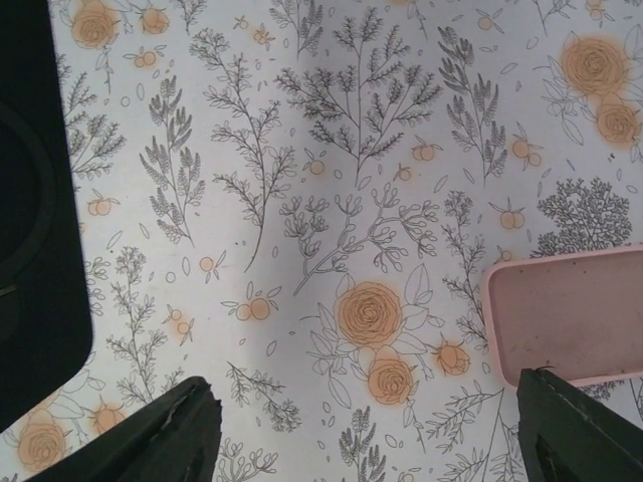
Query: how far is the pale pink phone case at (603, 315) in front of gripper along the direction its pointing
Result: about 14.9 cm
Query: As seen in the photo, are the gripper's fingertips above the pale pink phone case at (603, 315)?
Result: no
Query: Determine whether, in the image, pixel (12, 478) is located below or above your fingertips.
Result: below
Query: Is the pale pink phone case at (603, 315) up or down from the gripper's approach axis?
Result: down
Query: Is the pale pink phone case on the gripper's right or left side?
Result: right
